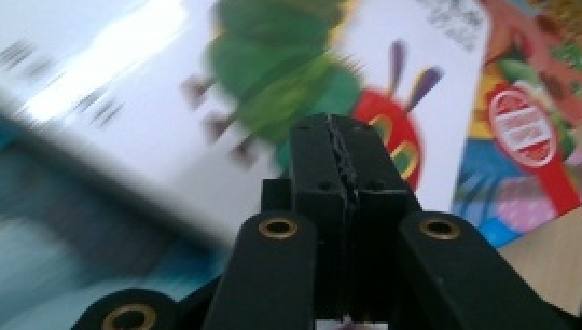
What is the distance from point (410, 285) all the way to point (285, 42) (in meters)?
0.092

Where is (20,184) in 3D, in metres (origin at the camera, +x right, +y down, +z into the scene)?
(-0.057, 0.004, 0.097)

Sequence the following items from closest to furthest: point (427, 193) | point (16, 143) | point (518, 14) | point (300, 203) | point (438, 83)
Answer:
1. point (300, 203)
2. point (16, 143)
3. point (427, 193)
4. point (438, 83)
5. point (518, 14)

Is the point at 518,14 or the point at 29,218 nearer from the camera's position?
the point at 29,218

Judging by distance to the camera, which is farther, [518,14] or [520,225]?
[518,14]

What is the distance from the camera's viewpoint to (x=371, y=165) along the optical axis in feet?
0.277

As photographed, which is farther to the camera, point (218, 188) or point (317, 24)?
point (317, 24)

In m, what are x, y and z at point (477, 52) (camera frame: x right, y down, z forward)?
(0.072, -0.043, 0.179)

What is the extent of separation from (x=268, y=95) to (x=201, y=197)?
0.119ft

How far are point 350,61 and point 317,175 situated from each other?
0.077 meters

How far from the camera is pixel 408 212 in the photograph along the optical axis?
0.078 meters

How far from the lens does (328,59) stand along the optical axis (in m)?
0.145

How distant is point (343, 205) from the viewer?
77 millimetres

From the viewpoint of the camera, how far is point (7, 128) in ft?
0.328

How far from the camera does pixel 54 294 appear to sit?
0.304 ft

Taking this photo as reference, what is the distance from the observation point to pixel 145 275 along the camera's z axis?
101mm

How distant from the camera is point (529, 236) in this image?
19.5cm

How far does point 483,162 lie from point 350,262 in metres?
0.097

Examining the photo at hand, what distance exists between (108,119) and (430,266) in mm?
80

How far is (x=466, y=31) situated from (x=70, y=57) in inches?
5.65

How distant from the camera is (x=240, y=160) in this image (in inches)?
4.71

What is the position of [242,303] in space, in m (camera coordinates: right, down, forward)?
(-0.006, 0.017, 0.057)

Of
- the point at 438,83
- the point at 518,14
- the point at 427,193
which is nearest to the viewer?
the point at 427,193
